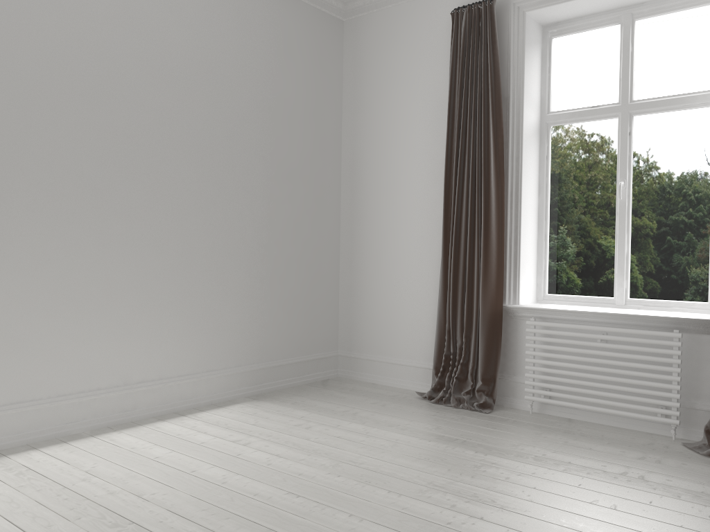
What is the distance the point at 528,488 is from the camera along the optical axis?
2.64 metres

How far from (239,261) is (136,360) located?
964 mm

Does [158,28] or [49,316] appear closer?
[49,316]

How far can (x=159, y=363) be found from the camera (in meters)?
3.73

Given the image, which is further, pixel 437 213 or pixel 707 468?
pixel 437 213

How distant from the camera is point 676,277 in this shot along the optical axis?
3.78 meters

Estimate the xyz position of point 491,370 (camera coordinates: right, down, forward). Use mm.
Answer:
(888, 684, 4006)

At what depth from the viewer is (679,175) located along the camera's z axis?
3.77 m

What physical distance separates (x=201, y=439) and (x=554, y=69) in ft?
10.9

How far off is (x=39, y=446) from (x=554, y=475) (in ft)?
8.21

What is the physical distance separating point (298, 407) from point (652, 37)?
324 cm

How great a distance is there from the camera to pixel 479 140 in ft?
13.4

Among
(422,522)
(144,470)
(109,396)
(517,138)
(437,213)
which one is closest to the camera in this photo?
(422,522)

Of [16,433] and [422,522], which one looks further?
[16,433]

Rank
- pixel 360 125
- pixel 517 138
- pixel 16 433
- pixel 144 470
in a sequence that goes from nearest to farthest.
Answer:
pixel 144 470
pixel 16 433
pixel 517 138
pixel 360 125

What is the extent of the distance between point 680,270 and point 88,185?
3.50 metres

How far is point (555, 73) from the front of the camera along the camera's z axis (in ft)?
13.9

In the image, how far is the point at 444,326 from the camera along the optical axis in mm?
4279

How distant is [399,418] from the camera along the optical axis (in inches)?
147

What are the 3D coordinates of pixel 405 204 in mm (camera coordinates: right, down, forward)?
(382, -460, 4606)

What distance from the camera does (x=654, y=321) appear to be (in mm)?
3491

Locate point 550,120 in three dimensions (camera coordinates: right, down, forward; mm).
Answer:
(1350, -1006, 4237)

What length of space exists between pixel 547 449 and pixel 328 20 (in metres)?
3.54
